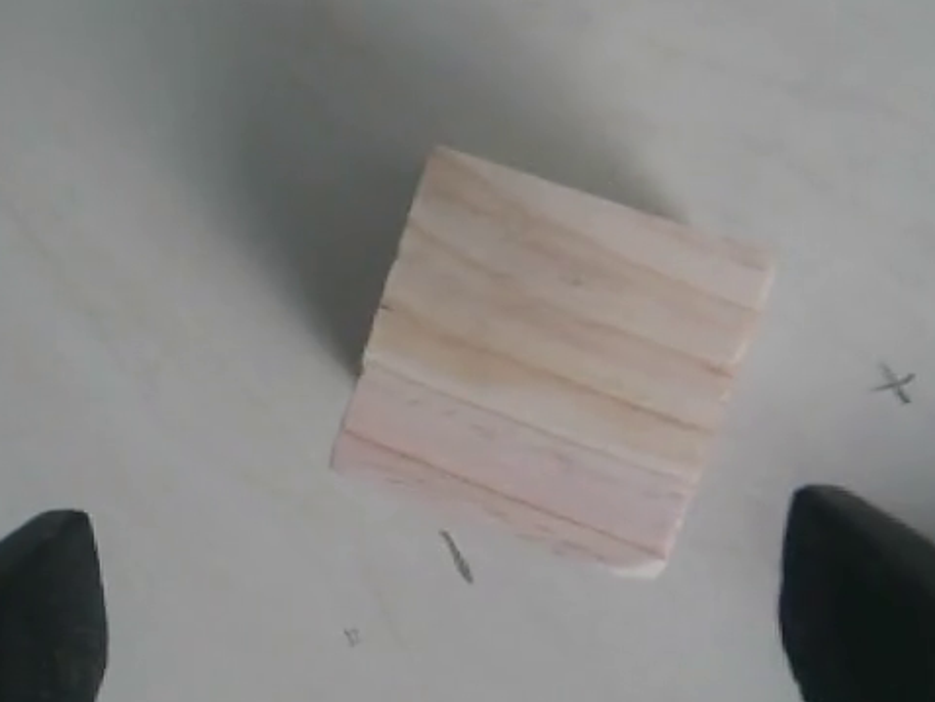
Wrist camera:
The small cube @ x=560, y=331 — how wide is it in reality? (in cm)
~6.1 centimetres
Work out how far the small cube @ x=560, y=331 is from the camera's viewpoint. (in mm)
~165 millimetres
